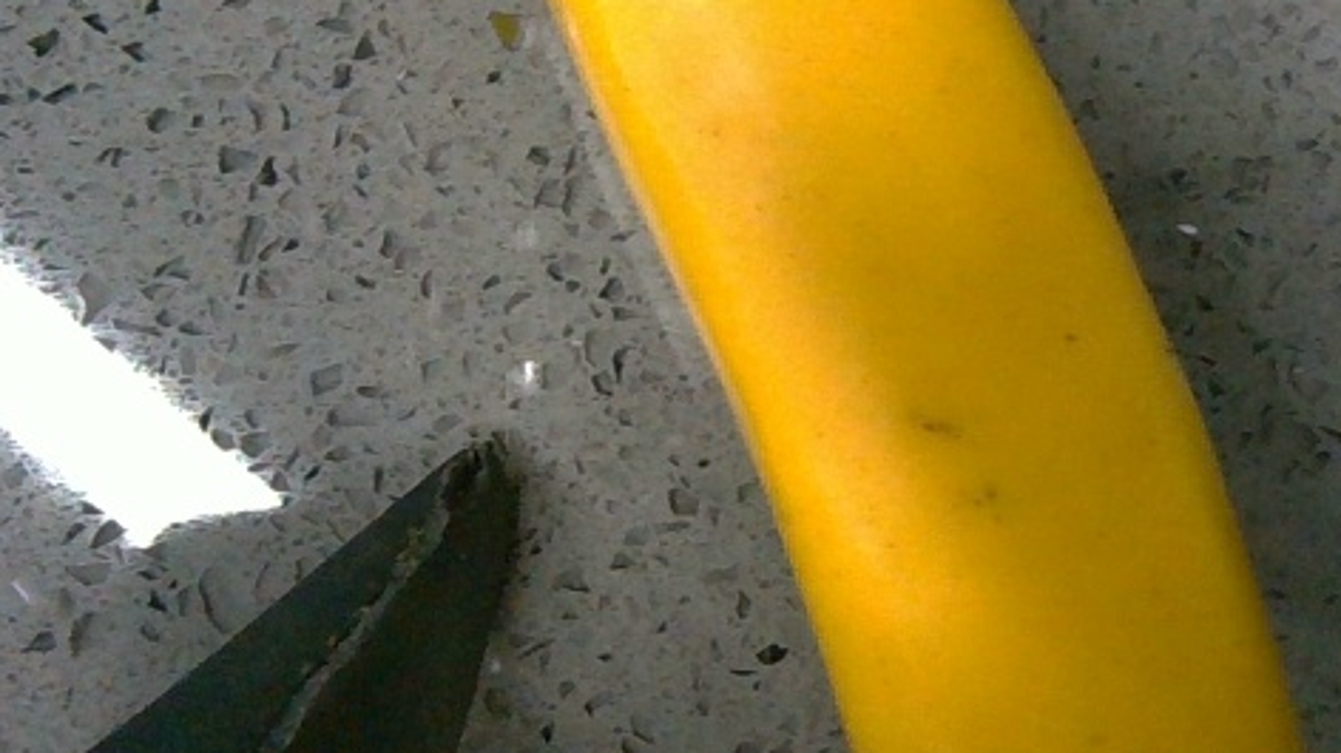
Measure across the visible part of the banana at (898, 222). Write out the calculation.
Real size ≈ 3.2 cm
Opposite edges: (686, 299), (1088, 155)
Size in the image = √((1088 − 686)² + (299 − 155)²) = 427 px
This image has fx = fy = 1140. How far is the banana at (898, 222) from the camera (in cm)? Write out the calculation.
Distance from the camera = focal length × real size ÷ size in the image = 1140 × 3.2 ÷ 427 = 8.5 cm
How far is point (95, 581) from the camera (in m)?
0.10
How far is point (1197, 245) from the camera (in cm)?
12.2
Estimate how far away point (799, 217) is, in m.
0.08
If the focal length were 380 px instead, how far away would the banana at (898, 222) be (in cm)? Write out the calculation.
Distance from the camera = focal length × real size ÷ size in the image = 380 × 3.2 ÷ 427 = 2.8 cm
